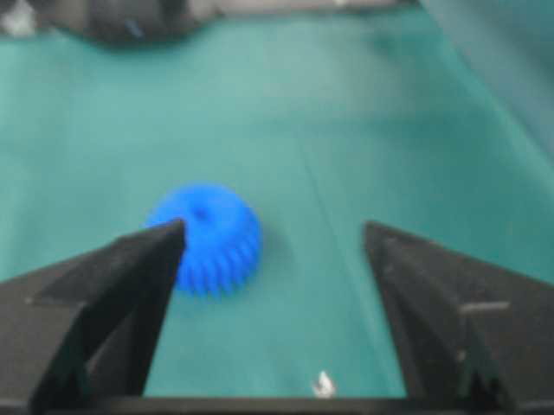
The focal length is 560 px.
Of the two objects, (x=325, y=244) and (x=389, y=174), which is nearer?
(x=325, y=244)

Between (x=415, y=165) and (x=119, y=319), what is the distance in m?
0.408

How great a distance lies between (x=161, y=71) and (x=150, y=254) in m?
0.506

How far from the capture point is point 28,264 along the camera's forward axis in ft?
1.319

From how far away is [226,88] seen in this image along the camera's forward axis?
0.571 m

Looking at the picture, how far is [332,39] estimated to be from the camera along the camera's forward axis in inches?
25.27

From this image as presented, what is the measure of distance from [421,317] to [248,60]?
529 millimetres

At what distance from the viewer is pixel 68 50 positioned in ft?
2.049

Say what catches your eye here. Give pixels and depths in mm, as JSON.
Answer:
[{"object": "gear", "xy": [209, 236], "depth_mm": 365}, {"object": "shaft", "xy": [325, 384], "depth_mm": 328}]

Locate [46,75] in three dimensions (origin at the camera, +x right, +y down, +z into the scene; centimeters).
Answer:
(-23.8, -14.7, 58.9)

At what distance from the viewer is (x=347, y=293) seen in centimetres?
38.2

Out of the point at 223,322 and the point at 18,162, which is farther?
the point at 18,162

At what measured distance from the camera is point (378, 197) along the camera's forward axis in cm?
45.3

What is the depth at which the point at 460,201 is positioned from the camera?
17.69 inches

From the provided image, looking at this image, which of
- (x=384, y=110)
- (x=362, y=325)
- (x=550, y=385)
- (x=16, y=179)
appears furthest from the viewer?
(x=384, y=110)

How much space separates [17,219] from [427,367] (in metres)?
0.391

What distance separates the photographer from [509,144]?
19.77 inches

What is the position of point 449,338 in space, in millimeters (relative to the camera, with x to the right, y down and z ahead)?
(31, 22, 99)
